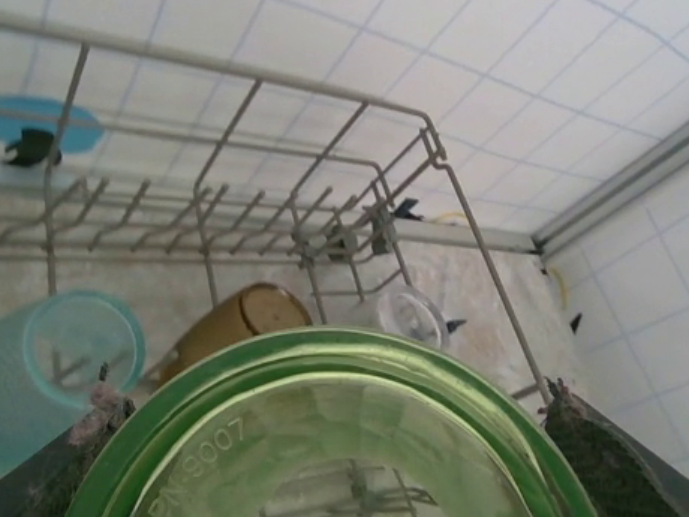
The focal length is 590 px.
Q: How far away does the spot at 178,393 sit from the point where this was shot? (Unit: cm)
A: 8.7 cm
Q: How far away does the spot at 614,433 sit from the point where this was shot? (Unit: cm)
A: 7.9 cm
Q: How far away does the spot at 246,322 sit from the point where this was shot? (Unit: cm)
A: 32.0 cm
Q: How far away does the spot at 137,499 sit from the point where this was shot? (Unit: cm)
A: 8.3 cm
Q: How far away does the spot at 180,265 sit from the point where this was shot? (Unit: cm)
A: 46.5 cm
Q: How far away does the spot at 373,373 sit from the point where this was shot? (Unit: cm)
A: 9.7 cm
